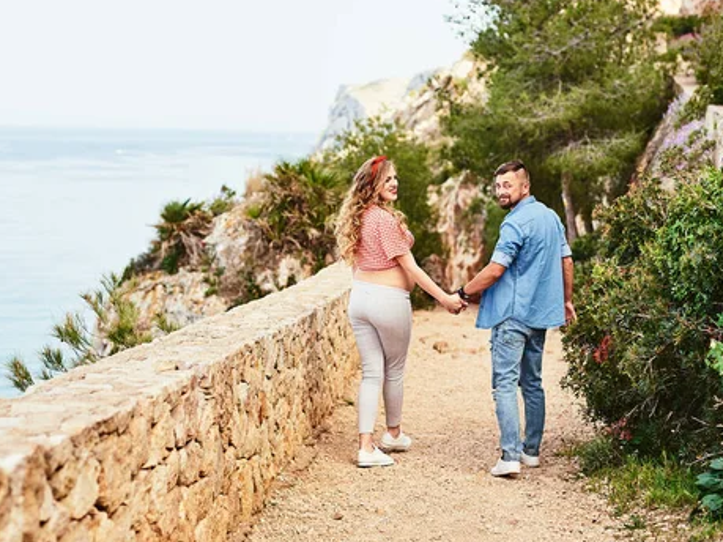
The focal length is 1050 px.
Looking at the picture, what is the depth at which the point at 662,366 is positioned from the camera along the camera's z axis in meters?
6.52

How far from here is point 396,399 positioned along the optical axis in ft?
24.8

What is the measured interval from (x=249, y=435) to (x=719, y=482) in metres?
2.62

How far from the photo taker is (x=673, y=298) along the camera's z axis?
6.49 metres

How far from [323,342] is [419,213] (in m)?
10.4

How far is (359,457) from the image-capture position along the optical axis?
7.36m

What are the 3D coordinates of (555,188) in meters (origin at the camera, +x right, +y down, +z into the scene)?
(4.02, -1.72, 21.69)

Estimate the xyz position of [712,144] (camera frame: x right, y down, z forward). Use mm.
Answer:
(4848, -1750, 14421)

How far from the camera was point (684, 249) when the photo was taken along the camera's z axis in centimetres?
612

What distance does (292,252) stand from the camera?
687 inches

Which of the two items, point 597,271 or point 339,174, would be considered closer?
point 597,271

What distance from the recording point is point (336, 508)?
21.5 ft

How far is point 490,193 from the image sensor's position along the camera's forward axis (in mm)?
20686

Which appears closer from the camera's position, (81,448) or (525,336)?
(81,448)

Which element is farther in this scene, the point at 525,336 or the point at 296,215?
the point at 296,215

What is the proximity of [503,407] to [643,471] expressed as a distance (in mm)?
987

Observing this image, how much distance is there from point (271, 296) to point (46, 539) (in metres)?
5.86

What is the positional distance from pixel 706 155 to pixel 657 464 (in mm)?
9116

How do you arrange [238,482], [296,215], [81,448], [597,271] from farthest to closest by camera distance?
[296,215]
[597,271]
[238,482]
[81,448]

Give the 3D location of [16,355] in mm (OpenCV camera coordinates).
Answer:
(-3883, 948, 11782)

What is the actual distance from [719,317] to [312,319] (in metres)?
3.47

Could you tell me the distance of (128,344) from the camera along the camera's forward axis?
478 inches

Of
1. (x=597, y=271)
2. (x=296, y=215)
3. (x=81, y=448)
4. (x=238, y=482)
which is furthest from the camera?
(x=296, y=215)
